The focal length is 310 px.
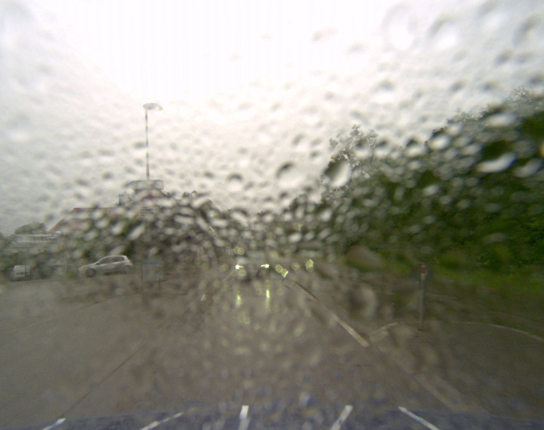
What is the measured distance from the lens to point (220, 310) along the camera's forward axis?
799cm

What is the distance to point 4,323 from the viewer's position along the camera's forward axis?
6469mm

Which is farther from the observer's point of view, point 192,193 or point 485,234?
point 192,193

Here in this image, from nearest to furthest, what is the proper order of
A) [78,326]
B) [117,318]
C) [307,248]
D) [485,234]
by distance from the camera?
[78,326]
[117,318]
[485,234]
[307,248]

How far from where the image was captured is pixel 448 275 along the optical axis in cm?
1282

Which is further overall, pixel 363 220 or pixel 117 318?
pixel 363 220

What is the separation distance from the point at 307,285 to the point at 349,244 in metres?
17.8

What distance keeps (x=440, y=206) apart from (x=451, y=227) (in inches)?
54.0

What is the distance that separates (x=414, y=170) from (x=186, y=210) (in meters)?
18.6

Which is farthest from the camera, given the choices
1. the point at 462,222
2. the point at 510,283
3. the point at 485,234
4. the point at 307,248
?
the point at 307,248

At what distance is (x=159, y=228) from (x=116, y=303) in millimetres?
19959

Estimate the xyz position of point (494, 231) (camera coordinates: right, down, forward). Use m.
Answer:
(8.05, 0.69, 11.99)

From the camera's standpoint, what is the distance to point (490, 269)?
12478 millimetres

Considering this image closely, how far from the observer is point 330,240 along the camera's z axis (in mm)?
37933

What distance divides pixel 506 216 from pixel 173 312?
12578 millimetres

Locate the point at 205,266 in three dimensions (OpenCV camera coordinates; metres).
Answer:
(-6.54, 5.01, 28.80)

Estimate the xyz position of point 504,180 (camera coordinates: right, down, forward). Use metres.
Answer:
(9.24, -1.27, 13.47)

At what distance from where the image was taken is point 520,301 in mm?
8659

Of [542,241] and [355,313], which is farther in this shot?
[542,241]

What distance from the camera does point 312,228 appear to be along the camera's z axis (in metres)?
42.0

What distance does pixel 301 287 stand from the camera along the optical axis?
40.0 ft

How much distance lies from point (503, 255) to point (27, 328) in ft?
51.9

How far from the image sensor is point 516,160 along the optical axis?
11977mm
